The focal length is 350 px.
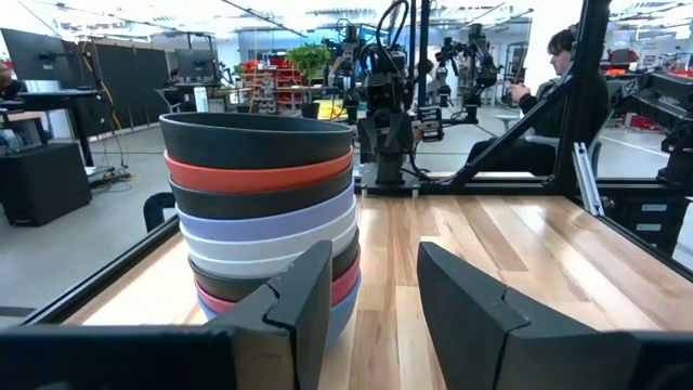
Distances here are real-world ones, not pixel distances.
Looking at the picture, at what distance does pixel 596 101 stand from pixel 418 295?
0.583m

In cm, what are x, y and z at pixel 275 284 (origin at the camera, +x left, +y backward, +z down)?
(1.6, -7.5, 1.8)

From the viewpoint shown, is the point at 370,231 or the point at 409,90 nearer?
the point at 370,231

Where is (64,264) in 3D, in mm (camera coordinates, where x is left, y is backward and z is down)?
(1896, -2313, 444)

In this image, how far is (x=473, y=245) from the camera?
1.752 feet

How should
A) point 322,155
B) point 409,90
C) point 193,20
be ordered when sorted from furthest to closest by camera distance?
point 193,20, point 409,90, point 322,155

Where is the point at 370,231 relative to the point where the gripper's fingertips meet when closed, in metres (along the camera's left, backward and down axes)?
(-0.027, -0.478, 0.036)

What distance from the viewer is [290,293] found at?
71 millimetres

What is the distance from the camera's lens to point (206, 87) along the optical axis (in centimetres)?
506.9

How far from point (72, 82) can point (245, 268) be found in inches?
179.85

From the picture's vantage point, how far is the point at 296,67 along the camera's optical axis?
2.129 metres

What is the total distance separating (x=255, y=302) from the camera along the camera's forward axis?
0.219 feet

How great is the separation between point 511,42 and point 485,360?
5.426 meters

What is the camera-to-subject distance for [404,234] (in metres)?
0.576

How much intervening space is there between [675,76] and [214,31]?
547.9cm

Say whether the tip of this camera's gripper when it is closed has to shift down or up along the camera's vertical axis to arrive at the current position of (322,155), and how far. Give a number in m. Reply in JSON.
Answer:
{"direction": "up", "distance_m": 0.048}

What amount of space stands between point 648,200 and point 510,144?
0.316m

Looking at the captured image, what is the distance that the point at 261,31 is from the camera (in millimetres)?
5056

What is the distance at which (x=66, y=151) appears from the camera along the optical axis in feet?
10.305

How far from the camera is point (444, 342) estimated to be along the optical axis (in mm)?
85

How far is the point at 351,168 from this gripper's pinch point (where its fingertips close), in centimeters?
17.4

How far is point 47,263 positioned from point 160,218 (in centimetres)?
241.4

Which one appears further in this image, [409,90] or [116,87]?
[116,87]

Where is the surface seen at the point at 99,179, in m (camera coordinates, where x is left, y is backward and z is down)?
(2.835, -3.944, -0.215)

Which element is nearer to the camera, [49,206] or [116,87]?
[49,206]

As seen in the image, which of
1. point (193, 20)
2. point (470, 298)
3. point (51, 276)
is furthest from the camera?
point (193, 20)

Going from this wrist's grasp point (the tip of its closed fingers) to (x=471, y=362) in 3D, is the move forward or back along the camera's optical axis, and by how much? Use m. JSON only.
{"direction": "back", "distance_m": 0.037}
